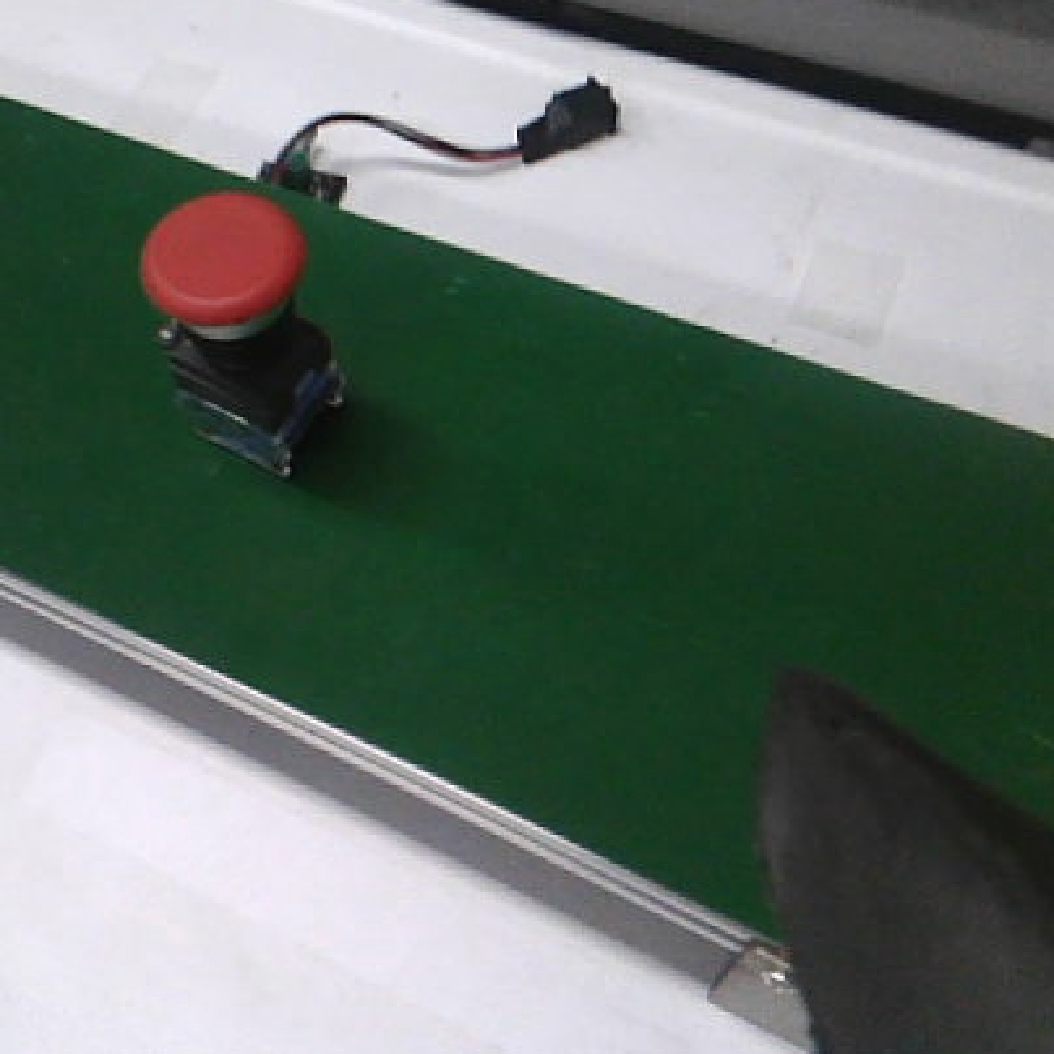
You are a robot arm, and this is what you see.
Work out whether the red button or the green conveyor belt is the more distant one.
Measured from the camera, the farther of the red button and the green conveyor belt is the green conveyor belt.
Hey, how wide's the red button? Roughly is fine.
The red button is roughly 4 centimeters across.
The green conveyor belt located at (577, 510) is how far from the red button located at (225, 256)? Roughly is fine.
The distance separating the red button located at (225, 256) and the green conveyor belt located at (577, 510) is roughly 12 centimeters.
